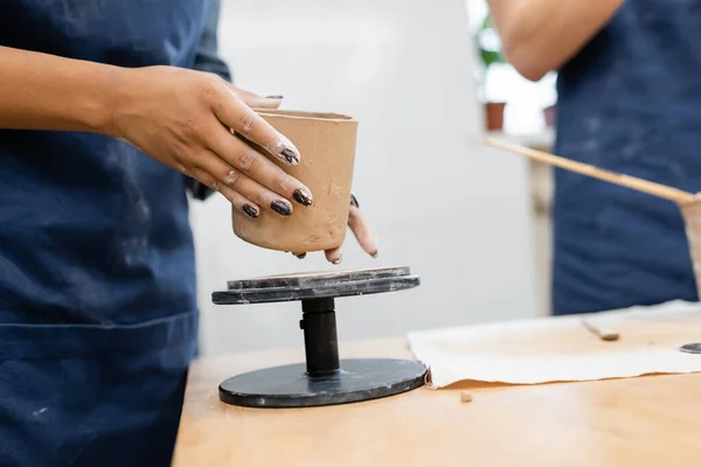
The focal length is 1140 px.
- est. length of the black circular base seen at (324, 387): 6 inches.
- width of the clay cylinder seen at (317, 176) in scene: 3 inches.
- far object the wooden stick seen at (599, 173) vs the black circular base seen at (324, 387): The wooden stick.
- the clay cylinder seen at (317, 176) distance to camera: 35 inches.
